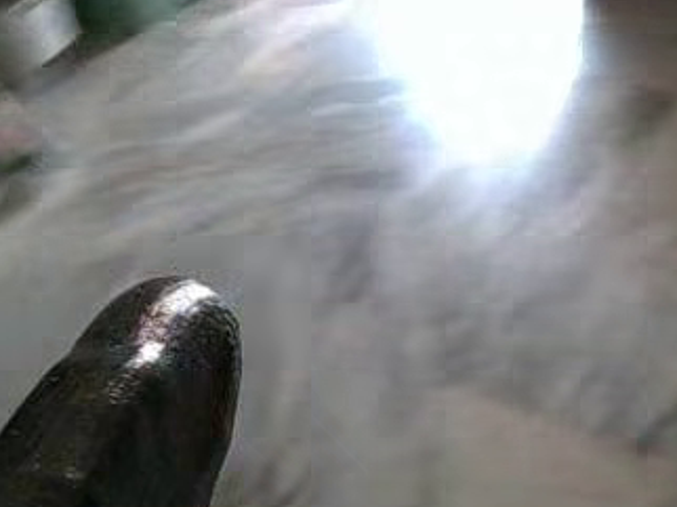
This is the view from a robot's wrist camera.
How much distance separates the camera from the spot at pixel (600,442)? 1.028 m
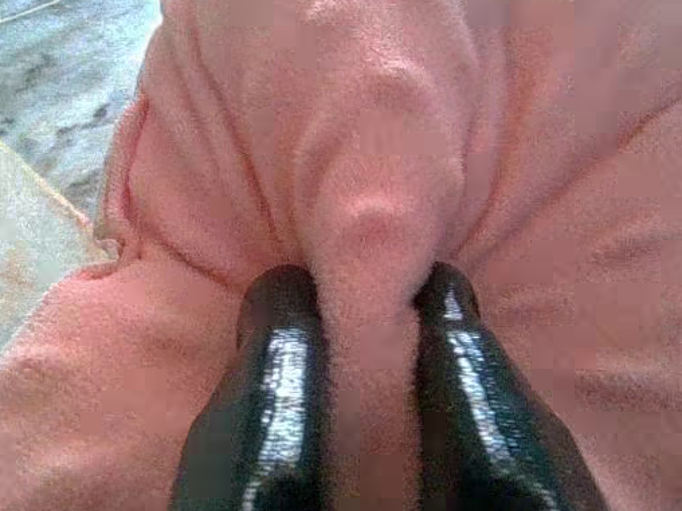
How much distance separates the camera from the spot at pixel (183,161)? 0.111 m
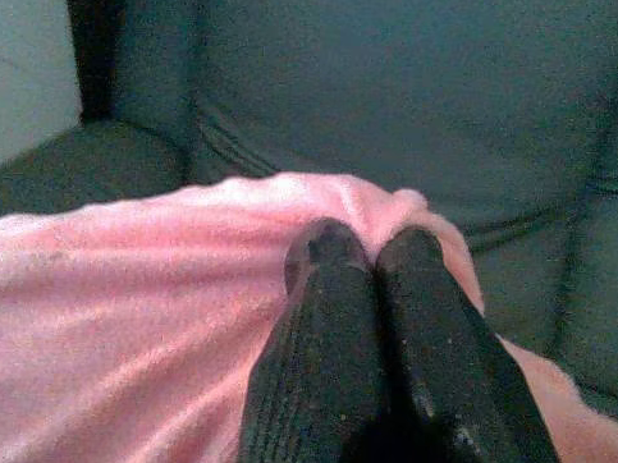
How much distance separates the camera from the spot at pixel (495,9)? 0.515 m
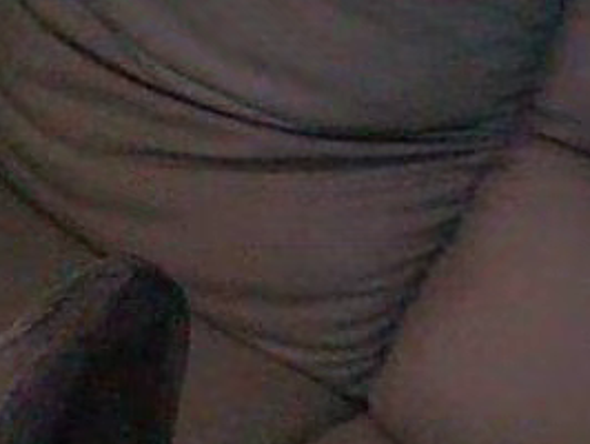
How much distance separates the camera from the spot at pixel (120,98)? 0.749 m
